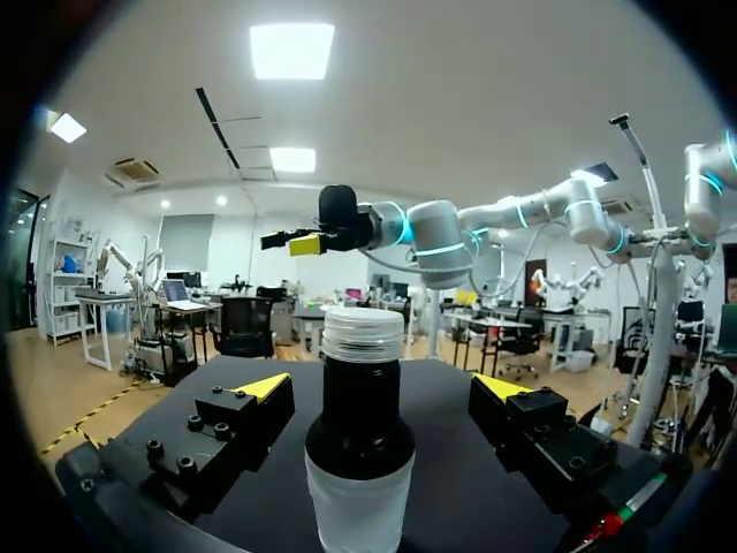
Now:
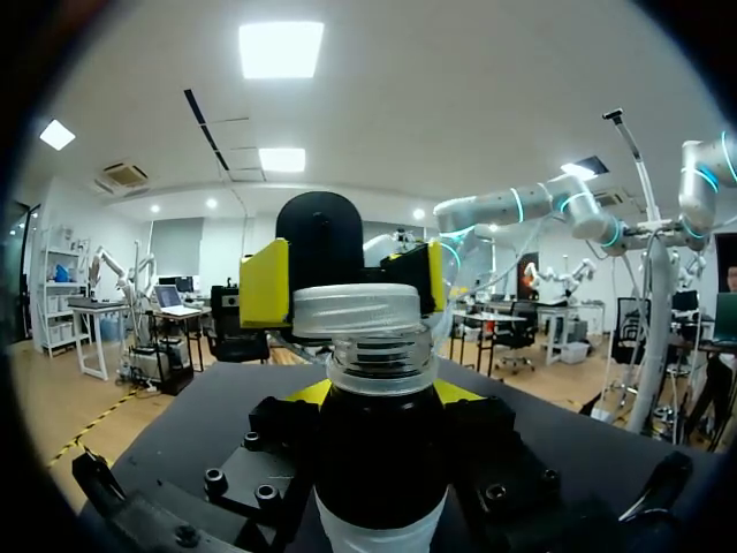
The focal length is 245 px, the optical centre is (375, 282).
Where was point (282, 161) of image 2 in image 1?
[293, 161]
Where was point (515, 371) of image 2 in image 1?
[518, 377]
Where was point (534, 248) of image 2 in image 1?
[542, 254]
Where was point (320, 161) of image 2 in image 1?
[331, 162]
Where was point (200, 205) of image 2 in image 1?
[211, 202]
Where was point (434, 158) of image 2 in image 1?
[444, 162]
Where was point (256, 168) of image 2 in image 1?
[266, 167]
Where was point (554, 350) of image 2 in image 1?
[559, 358]
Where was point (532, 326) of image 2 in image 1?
[537, 333]
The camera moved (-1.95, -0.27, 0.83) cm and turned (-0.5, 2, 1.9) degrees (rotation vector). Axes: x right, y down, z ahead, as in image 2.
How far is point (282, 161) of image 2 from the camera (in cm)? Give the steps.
Match in image 1: (293, 161)
Lens distortion: too large to triangulate
Depth by eye ~ 212.8 cm
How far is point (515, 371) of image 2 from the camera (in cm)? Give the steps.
Match in image 1: (518, 377)
Lens distortion: too large to triangulate
Depth by eye ~ 257.6 cm
